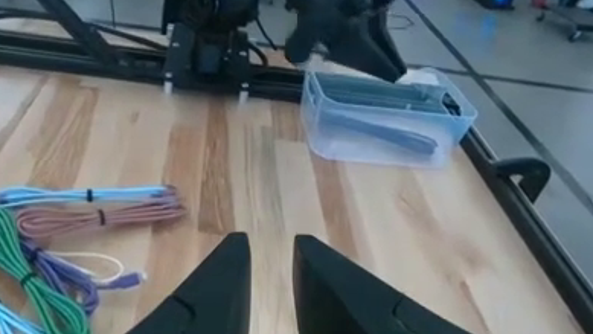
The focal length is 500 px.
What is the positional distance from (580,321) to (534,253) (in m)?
0.085

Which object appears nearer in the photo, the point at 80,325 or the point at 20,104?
the point at 80,325

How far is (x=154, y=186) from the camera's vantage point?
19.97 inches

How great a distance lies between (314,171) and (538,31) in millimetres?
4557

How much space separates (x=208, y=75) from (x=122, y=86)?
12.0 cm

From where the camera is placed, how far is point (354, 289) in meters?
0.079

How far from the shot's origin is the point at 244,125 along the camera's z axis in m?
0.645

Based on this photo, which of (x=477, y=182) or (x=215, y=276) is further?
(x=477, y=182)

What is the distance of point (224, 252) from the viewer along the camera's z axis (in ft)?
0.302

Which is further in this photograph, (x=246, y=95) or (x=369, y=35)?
(x=246, y=95)

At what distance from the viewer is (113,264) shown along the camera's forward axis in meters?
0.411

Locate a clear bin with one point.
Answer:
[384, 118]

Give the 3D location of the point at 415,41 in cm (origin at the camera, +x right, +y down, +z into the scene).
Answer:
(83.6, -89.9, 372.6)

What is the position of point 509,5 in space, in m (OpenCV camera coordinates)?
(1.930, -1.485, 4.871)

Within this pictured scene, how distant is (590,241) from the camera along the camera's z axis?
7.218 ft

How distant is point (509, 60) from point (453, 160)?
136.88 inches

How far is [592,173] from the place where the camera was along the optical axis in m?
2.691

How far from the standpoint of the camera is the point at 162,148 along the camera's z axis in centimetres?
56.4
